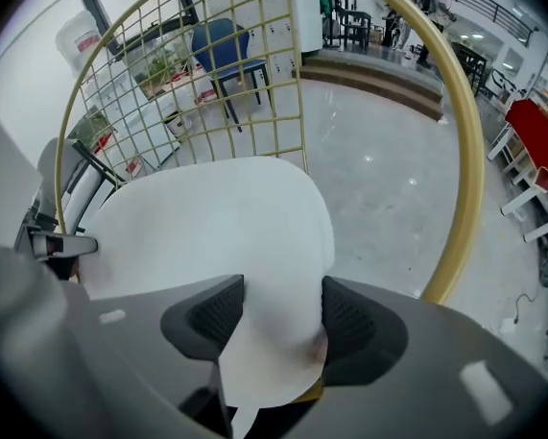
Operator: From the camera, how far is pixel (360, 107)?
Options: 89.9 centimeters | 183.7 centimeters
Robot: 89.9 centimeters
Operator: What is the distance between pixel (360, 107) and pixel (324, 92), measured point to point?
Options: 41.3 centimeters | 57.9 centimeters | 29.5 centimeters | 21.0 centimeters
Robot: 41.3 centimeters
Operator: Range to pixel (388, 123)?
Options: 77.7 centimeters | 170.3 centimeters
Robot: 77.7 centimeters
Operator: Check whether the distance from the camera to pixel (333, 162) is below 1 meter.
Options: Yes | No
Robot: Yes
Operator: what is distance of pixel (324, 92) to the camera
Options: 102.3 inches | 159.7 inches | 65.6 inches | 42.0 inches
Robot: 42.0 inches
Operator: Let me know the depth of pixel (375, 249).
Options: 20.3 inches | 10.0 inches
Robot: 20.3 inches
